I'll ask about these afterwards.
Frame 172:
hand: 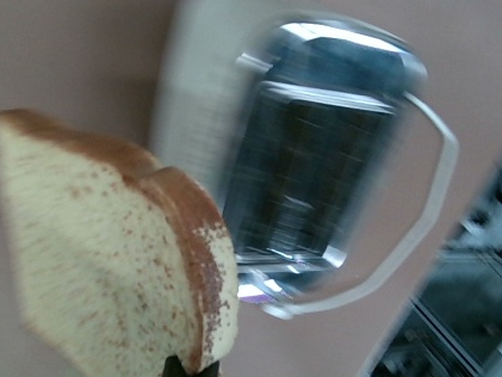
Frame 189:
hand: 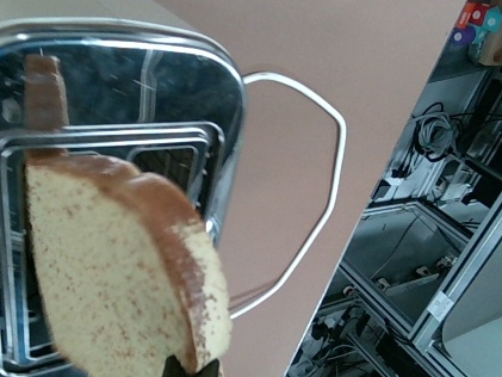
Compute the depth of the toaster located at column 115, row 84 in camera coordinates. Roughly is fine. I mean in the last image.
About 20 cm
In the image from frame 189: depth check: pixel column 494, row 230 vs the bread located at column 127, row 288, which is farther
Pixel column 494, row 230
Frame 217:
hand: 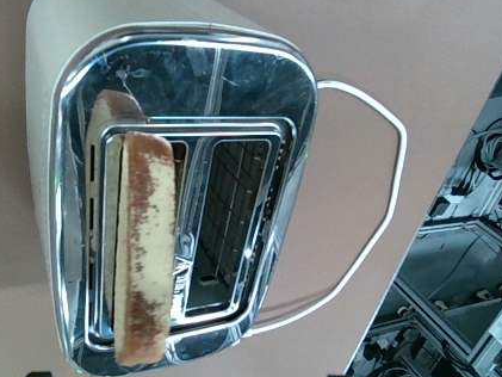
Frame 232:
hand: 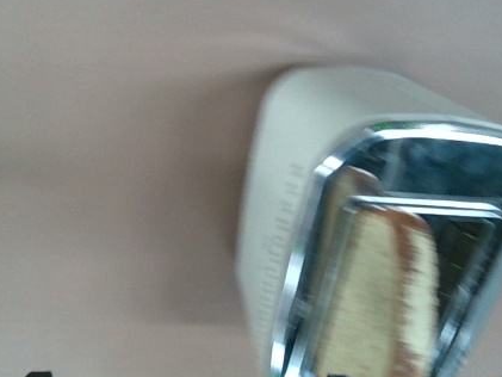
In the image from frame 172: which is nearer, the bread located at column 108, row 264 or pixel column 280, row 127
The bread located at column 108, row 264
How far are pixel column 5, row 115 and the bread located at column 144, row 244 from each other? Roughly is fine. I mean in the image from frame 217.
About 26 cm
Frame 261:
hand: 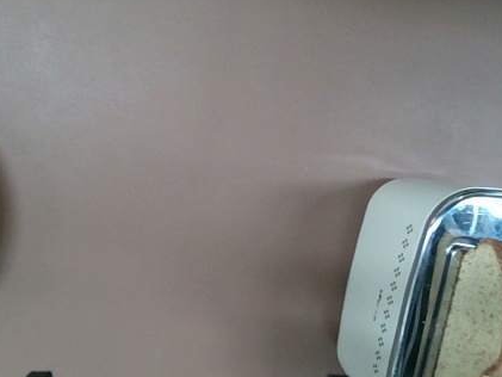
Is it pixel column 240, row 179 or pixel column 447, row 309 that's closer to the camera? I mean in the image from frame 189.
Pixel column 240, row 179
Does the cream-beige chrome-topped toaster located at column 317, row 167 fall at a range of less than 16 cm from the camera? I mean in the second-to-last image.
Nope
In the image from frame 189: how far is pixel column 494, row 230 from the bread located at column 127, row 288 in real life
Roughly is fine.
About 125 cm
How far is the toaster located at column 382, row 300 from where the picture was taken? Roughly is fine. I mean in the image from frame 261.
About 44 cm
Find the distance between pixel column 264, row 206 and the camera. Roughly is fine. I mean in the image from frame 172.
About 39 cm
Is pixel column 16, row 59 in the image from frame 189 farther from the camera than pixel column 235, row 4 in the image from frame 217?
Nope
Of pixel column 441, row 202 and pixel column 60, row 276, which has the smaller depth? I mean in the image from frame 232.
Pixel column 441, row 202
